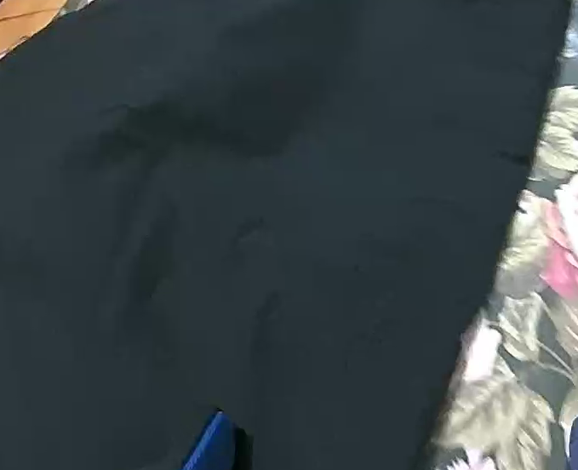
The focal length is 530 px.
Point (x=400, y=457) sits 11.9 centimeters from the camera.
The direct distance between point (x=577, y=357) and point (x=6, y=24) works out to 89.4 centimeters.
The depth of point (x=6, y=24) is 72.1 centimeters.
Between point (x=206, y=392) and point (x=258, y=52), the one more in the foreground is point (x=206, y=392).
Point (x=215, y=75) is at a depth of 18.2 centimeters.
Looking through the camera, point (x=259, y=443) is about 12.3 centimeters away.
